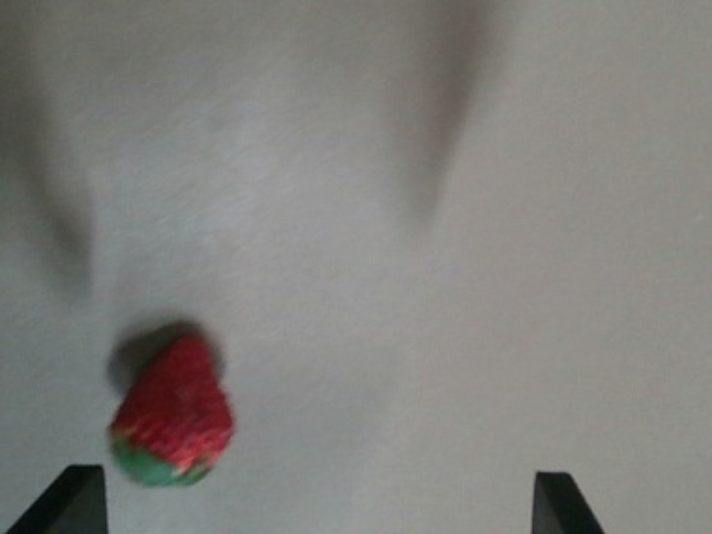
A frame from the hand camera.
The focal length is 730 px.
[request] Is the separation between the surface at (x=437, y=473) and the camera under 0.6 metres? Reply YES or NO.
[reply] YES.
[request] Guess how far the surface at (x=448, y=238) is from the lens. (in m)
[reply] The depth is 0.201 metres.
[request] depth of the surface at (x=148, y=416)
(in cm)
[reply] 18.4 centimetres, roughly.
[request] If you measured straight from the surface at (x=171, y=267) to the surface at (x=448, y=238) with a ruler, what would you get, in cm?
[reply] Around 7.5 centimetres, point to point.
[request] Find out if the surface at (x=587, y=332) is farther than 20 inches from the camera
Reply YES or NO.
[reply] NO.
